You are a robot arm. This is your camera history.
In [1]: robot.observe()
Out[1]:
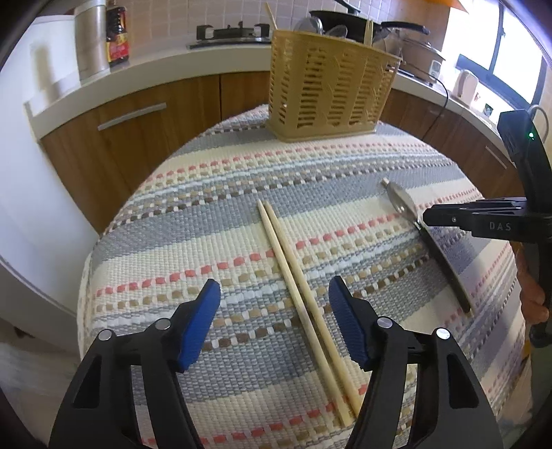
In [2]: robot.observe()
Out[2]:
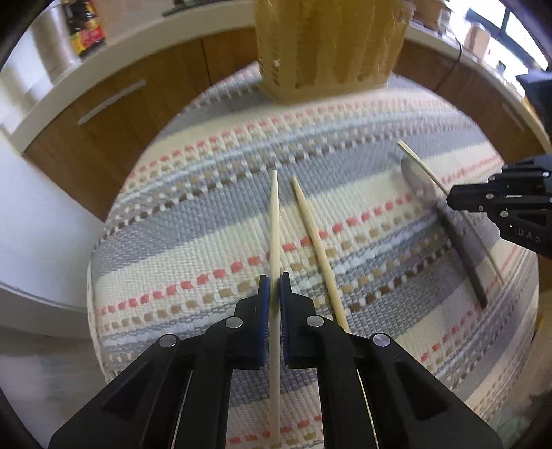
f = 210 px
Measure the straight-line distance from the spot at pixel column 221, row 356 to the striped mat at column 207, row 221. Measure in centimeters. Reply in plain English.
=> Close to 11.5 cm.
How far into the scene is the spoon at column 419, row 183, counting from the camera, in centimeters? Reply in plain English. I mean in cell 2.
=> That's 16.5 cm.
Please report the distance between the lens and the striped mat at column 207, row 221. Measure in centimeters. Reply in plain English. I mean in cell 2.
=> It's roughly 15.4 cm from the lens.
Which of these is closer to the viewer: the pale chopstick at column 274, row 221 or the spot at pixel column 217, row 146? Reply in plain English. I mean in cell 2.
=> That's the pale chopstick at column 274, row 221.
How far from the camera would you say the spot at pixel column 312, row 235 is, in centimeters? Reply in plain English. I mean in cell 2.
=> Maybe 14.5 cm.
